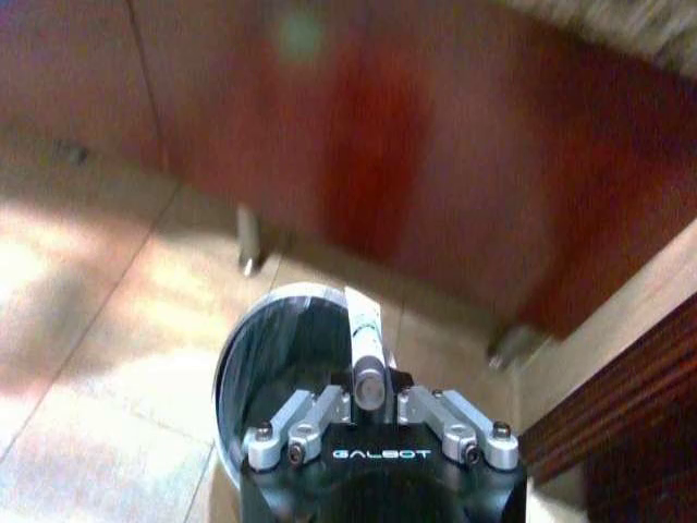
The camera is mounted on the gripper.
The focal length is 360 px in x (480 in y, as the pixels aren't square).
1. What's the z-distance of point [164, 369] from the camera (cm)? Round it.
Roughly 66 centimetres.
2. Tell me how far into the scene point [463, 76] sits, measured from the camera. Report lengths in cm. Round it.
41 centimetres, roughly.
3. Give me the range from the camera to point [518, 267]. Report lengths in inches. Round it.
Its depth is about 22 inches.
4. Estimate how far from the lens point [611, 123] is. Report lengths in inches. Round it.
The camera is 16 inches from point [611, 123].
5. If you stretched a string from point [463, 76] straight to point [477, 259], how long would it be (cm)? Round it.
Estimated: 23 centimetres.
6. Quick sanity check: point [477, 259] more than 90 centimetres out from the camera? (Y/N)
N.
